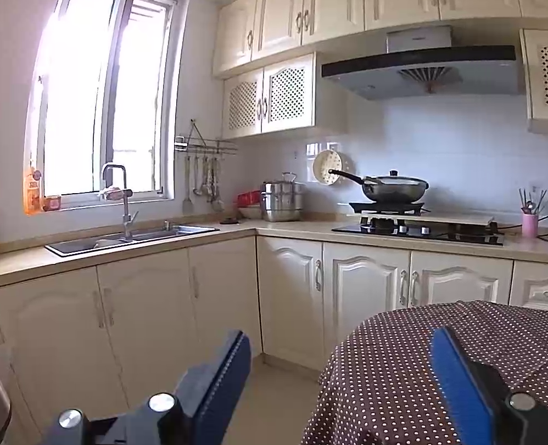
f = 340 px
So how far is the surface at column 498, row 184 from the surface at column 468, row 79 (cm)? 55.4 cm
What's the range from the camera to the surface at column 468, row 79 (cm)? 129.4 cm
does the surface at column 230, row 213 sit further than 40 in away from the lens Yep
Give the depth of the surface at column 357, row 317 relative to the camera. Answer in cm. 141.9 cm
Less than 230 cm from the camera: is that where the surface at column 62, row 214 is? Yep
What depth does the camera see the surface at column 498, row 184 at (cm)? 142.2 cm
